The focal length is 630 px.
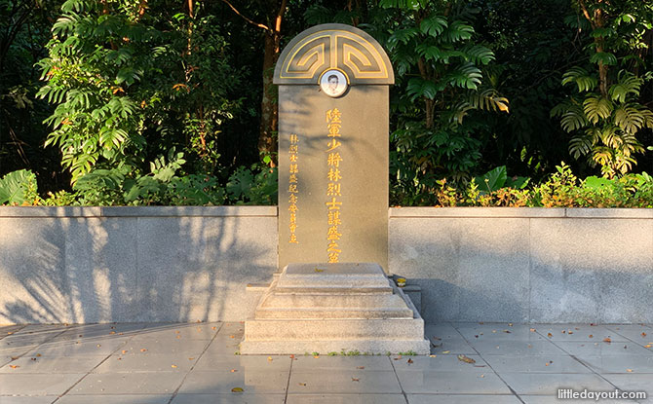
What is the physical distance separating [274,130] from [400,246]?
13.9 feet

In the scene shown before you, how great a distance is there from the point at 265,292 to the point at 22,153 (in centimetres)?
809

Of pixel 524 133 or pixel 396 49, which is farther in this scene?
pixel 524 133

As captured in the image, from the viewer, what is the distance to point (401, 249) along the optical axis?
25.1 ft

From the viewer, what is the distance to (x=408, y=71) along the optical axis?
938 centimetres

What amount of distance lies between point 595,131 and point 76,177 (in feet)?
25.5

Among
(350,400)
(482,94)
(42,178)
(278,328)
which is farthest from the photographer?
(42,178)

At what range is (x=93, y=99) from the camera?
28.8 ft

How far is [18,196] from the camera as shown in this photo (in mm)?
8164

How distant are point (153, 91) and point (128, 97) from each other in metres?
0.60

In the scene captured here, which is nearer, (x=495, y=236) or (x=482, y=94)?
(x=495, y=236)

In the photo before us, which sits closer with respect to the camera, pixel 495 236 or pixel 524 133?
pixel 495 236

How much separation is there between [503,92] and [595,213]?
483cm

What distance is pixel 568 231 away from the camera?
757cm

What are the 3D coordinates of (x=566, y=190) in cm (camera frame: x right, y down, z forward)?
(311, -15, 822)

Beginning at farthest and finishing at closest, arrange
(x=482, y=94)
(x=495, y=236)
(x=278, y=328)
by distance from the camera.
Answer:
(x=482, y=94)
(x=495, y=236)
(x=278, y=328)

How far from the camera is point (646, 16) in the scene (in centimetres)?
952

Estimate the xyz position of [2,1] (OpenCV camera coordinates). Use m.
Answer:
(-5.69, -3.52, 11.12)

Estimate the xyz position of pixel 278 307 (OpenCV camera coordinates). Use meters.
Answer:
(-0.48, 1.04, 6.26)

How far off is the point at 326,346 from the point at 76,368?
2.28 meters

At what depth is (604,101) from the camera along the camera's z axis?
9.48 meters

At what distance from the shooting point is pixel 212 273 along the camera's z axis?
302 inches

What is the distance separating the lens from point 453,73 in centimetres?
873
